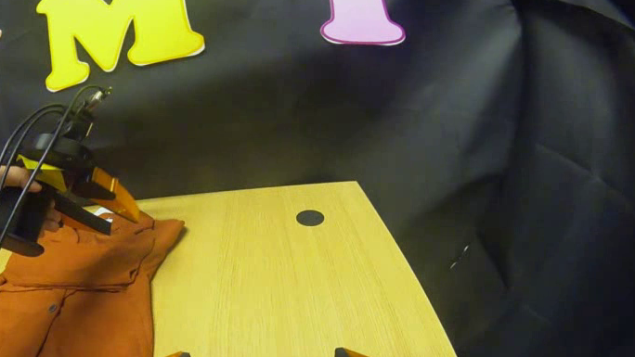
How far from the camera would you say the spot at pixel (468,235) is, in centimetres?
80.5 cm

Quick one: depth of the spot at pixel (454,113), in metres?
0.633 m

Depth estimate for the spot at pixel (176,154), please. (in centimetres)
59.0 cm

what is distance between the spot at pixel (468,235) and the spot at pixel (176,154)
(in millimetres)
826 mm

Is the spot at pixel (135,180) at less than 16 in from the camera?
no

